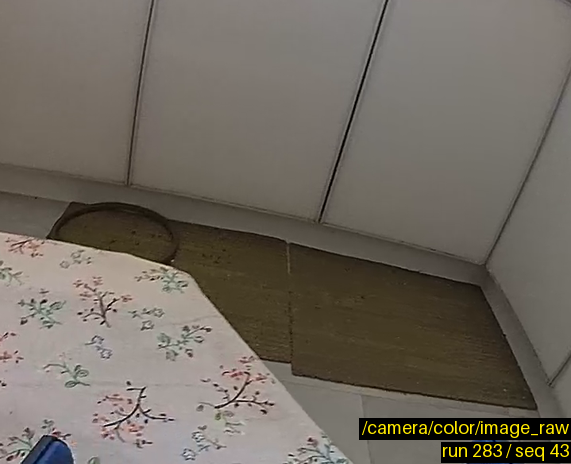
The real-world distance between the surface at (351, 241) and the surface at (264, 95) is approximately 15 inches.
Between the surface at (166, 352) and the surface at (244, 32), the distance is 25 inches.
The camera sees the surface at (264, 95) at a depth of 35 inches.
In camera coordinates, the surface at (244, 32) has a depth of 33 inches.
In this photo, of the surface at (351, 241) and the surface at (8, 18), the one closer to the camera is the surface at (8, 18).
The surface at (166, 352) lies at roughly 14 inches from the camera.
